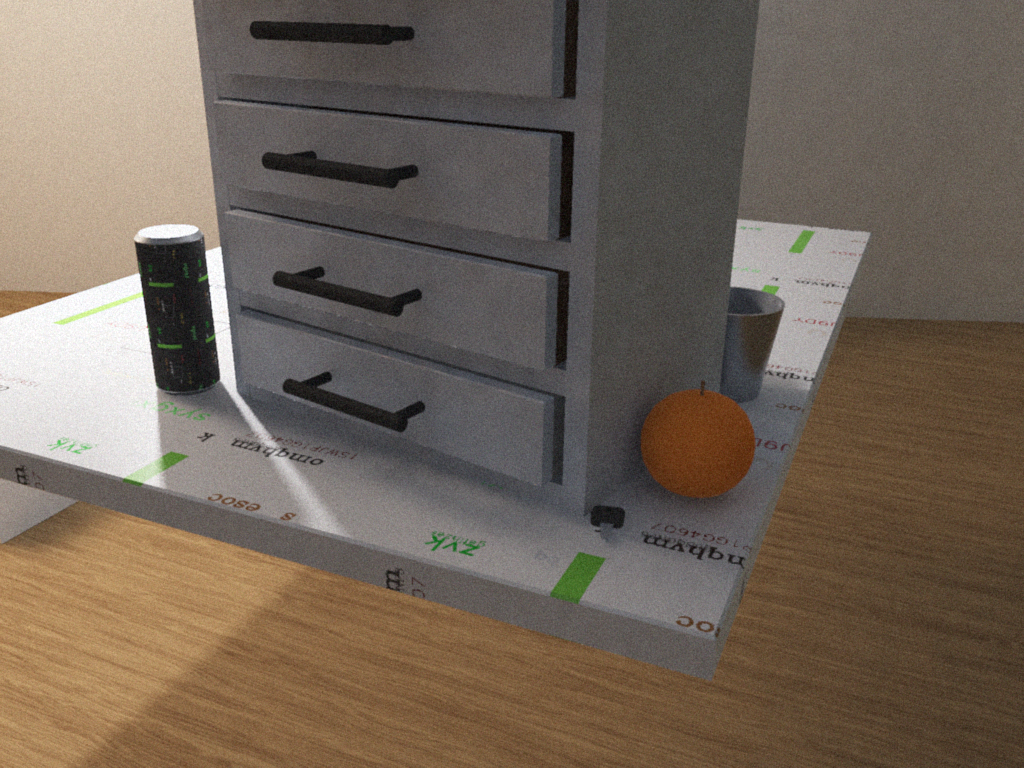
The key at [607, 520] is how far from the camera?

58.7 cm

what depth is the can at [178, 308] at

74.2 cm

What is the depth value of the surface at [476, 170]?

54.9 cm

Okay, how far behind the surface at [162, 312] does the surface at [957, 210] sit?

216.1 cm

Which is nearer to the camera, would you say: the surface at [635, 679] or the surface at [575, 167]?

the surface at [575, 167]

Length of the straight line joining the surface at [957, 210] and the surface at [635, 679]?

216.2 cm

